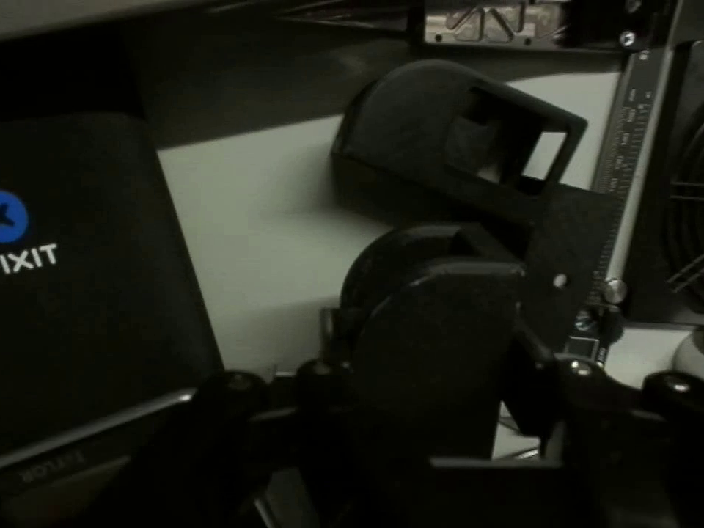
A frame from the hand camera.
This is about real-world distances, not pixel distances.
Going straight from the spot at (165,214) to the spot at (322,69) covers 9 centimetres.
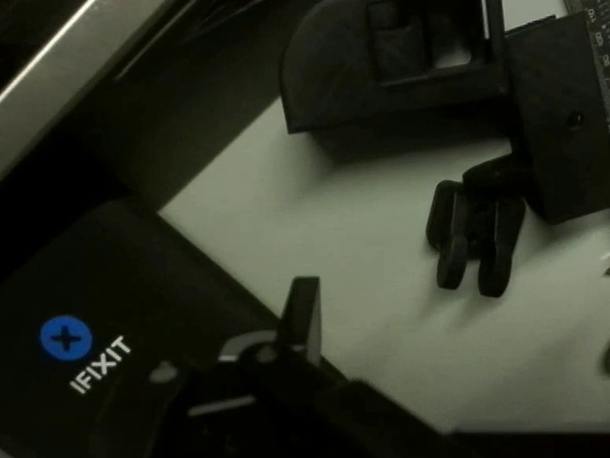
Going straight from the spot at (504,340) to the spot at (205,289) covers 15 centimetres.
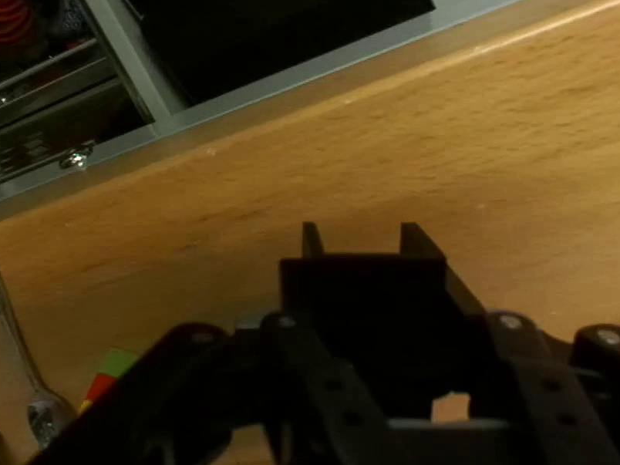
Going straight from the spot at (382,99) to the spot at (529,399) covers 16 centimetres.
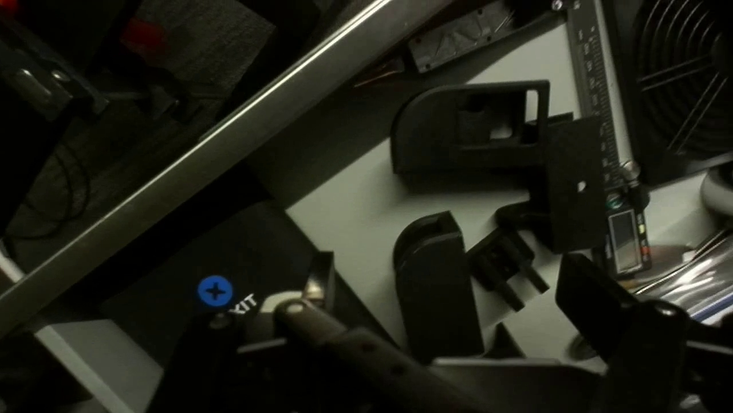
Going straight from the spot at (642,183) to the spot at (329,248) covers 20 centimetres.
